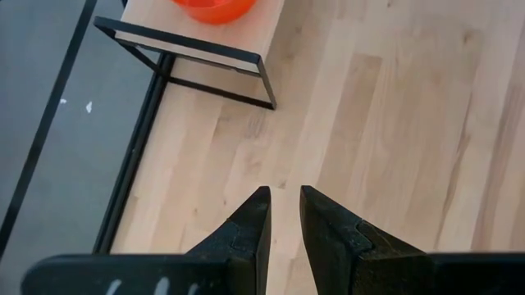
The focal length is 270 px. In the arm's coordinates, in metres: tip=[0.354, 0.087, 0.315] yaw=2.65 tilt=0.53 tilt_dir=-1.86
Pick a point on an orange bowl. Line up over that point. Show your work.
Orange bowl: at (212, 11)
Going straight down, the gripper lands at: (295, 195)
Offset right in the picture: about -0.084 m
Offset up in the picture: about 0.195 m
Picture right, in the arm's axes = (cos(yaw), sin(yaw)) = (cos(2.65), sin(2.65)) = (-0.882, 0.472)
Picture up, in the arm's axes = (-sin(yaw), cos(yaw)) = (-0.472, -0.882)
Move = offset right * picture right + offset up * picture up = -0.084 * (-0.882, 0.472) + 0.195 * (-0.472, -0.882) = (-0.018, -0.212) m
Goal = tip + move = (0.354, 0.087) + (-0.018, -0.212) = (0.336, -0.125) m
Length of the move = sqrt((-0.018)^2 + (-0.212)^2) = 0.213 m
Lined up before moving (within 0.02 m)? 0.213 >= 0.02, so no
